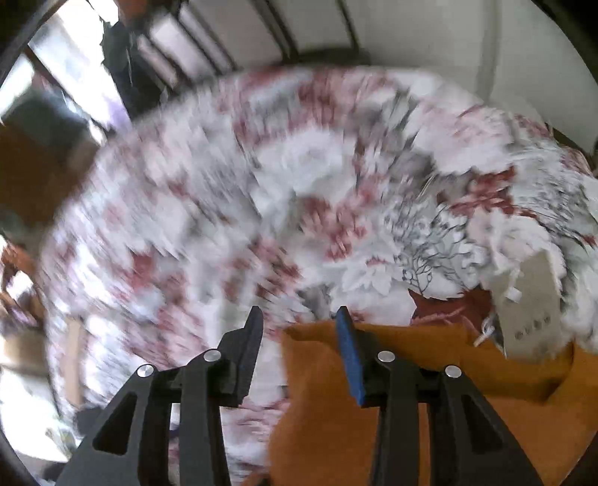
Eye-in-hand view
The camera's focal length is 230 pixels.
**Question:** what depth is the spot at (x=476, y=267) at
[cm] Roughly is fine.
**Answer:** The spot at (x=476, y=267) is at a depth of 11 cm.

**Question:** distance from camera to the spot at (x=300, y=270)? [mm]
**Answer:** Looking through the camera, the spot at (x=300, y=270) is about 170 mm away.

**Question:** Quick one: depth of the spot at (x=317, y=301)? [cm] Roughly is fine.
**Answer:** Along the camera's viewing axis, the spot at (x=317, y=301) is 16 cm out.

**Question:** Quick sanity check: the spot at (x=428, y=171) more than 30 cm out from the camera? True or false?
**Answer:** false

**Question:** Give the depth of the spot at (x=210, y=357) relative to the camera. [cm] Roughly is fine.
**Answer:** The distance between the lens and the spot at (x=210, y=357) is 8 cm.

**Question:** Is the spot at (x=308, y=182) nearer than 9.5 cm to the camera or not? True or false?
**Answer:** false

